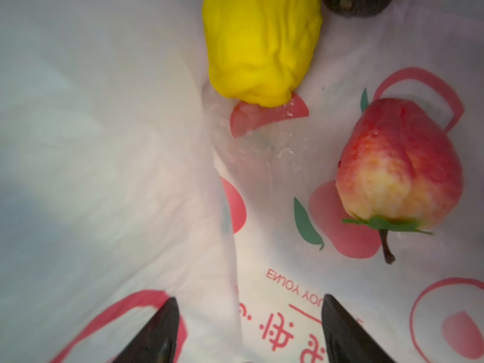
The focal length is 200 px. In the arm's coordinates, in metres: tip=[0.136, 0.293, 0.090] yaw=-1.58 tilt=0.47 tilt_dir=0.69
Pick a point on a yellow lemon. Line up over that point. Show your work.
Yellow lemon: at (263, 50)
Going straight down, the gripper lands at: (274, 240)
Offset right in the picture ≈ 0.000 m
Offset up in the picture ≈ 0.117 m
Picture right, in the arm's axes = (cos(yaw), sin(yaw)) = (cos(-1.58), sin(-1.58)) = (-0.009, -1.000)
Picture up, in the arm's axes = (-sin(yaw), cos(yaw)) = (1.000, -0.009)
Move = offset right × picture right + offset up × picture up = 0.000 × (-0.009, -1.000) + 0.117 × (1.000, -0.009) = (0.117, -0.001) m
Target = tip + move = (0.136, 0.293) + (0.117, -0.001) = (0.253, 0.292) m
Distance to move = √(0.117² + (-0.001)²) = 0.117 m
Lined up before the move (within 0.02 m)? 0.117 ≥ 0.02, so no
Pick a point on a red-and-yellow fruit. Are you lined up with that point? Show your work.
Red-and-yellow fruit: at (397, 166)
Going straight down, the gripper lands at: (274, 240)
Offset right in the picture ≈ 0.070 m
Offset up in the picture ≈ 0.060 m
Picture right, in the arm's axes = (cos(yaw), sin(yaw)) = (cos(-1.58), sin(-1.58)) = (-0.009, -1.000)
Picture up, in the arm's axes = (-sin(yaw), cos(yaw)) = (1.000, -0.009)
Move = offset right × picture right + offset up × picture up = 0.070 × (-0.009, -1.000) + 0.060 × (1.000, -0.009) = (0.059, -0.071) m
Target = tip + move = (0.136, 0.293) + (0.059, -0.071) = (0.195, 0.222) m
Distance to move = √(0.059² + (-0.071)²) = 0.092 m
Lined up (within 0.02 m)? 0.092 ≥ 0.02, so no
